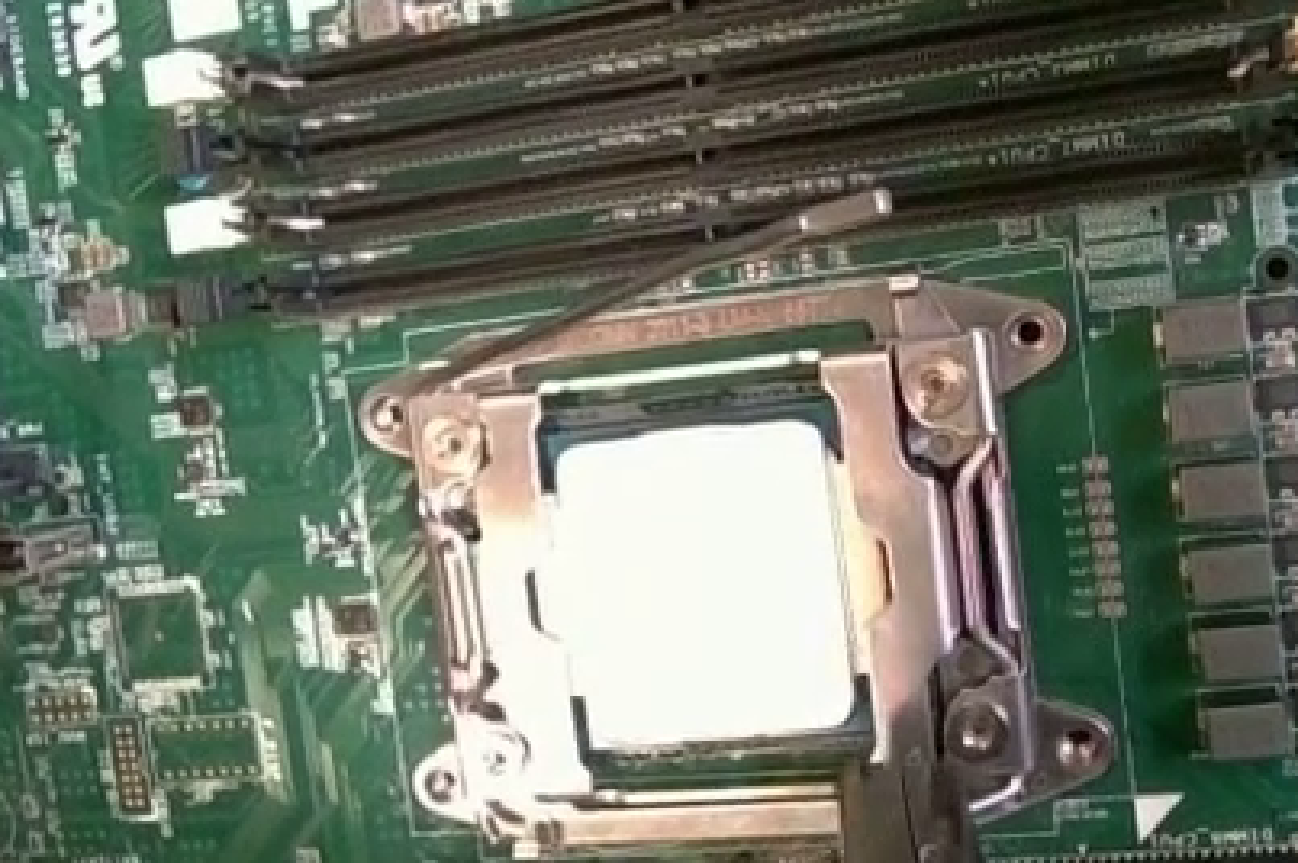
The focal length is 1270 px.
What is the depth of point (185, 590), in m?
0.196
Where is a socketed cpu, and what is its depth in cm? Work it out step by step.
Position in the image: (703, 581)
Opposite edges: (680, 430), (706, 741)
Span in the image = √((706 − 680)² + (741 − 430)²) = 312 px
True span ≈ 4.3 cm
Depth = focal length × true span / span in the image = 1270 × 4.3 / 312 = 17.5 cm
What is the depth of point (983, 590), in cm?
16.7
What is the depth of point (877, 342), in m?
0.169
